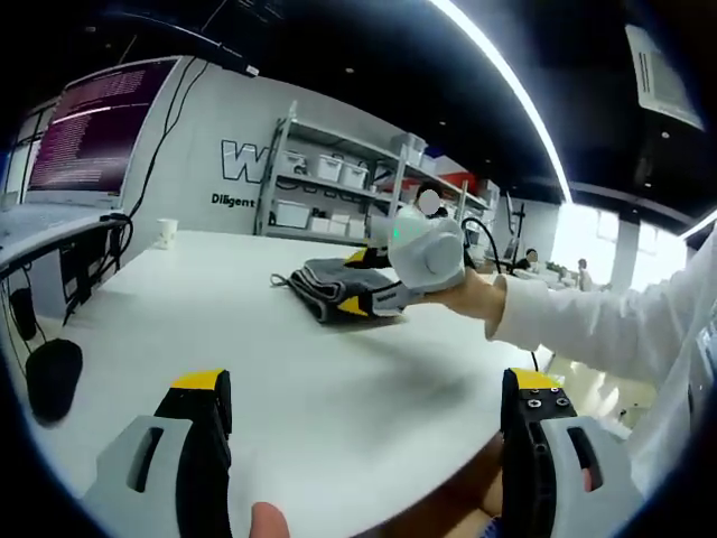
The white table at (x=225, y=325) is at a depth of twenty-seven centimetres.
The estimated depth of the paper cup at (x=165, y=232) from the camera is fifty centimetres.
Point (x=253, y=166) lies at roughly two hundred thirty-four centimetres from the camera.
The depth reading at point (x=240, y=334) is twenty-six centimetres.
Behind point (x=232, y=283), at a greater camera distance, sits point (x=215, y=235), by forty-six centimetres.
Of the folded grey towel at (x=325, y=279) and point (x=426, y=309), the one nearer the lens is the folded grey towel at (x=325, y=279).
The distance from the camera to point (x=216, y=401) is seven centimetres.
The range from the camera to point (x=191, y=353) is nineteen centimetres.
